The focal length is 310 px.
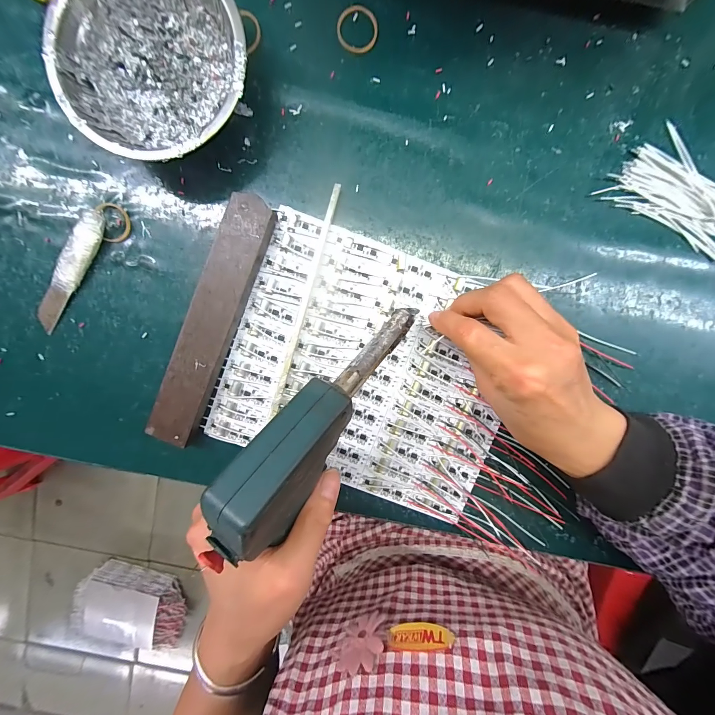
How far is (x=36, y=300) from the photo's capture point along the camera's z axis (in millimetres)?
255

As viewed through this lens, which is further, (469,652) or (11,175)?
(11,175)

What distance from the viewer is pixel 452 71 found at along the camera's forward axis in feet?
0.766

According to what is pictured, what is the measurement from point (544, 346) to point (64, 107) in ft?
1.086

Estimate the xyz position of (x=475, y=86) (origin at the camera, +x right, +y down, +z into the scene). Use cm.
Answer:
(8.8, -20.3, 23.5)

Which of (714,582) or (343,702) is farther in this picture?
(714,582)

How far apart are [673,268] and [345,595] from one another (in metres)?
0.382

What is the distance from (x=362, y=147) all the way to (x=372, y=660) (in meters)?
0.350

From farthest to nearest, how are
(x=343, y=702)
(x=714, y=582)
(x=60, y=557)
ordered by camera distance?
(x=60, y=557)
(x=714, y=582)
(x=343, y=702)

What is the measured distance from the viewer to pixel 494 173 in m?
0.244

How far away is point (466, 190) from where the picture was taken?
24.5 centimetres

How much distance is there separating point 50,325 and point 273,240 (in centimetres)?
19.8

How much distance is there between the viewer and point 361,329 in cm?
25.5

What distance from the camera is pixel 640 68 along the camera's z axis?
0.775 feet

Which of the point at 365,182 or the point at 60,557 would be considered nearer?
the point at 365,182

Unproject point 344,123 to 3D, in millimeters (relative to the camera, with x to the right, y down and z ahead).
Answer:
(-10, -177, 237)

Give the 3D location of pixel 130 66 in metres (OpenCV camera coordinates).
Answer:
(-0.165, -0.211, 0.226)

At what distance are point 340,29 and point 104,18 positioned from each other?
16.0 cm

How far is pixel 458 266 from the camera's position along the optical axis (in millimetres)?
251

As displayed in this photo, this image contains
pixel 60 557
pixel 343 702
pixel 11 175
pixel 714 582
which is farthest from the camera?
pixel 60 557

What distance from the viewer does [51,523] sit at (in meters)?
1.196

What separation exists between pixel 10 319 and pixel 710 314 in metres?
0.571

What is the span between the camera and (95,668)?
1329 millimetres
